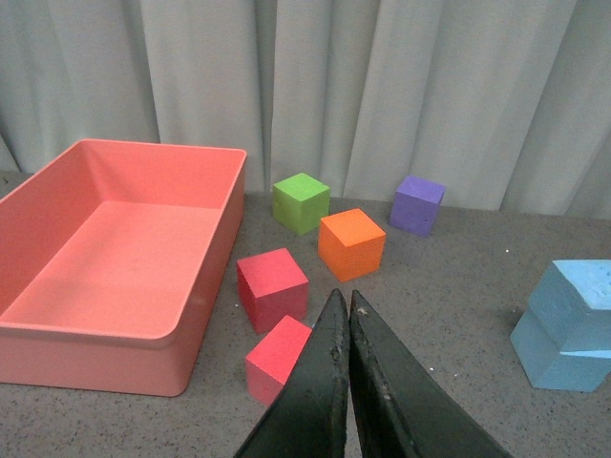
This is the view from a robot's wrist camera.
distance between the red cube at column 279, row 357 and the surface at column 293, row 239: 0.249 m.
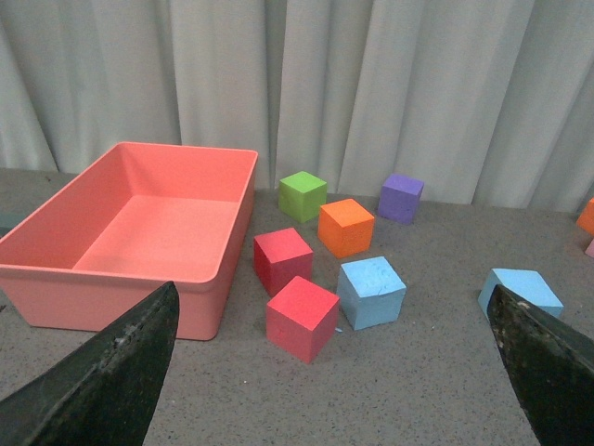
distance between the coral bin at column 139, row 232 and the surface at column 340, row 76: 0.426 m.
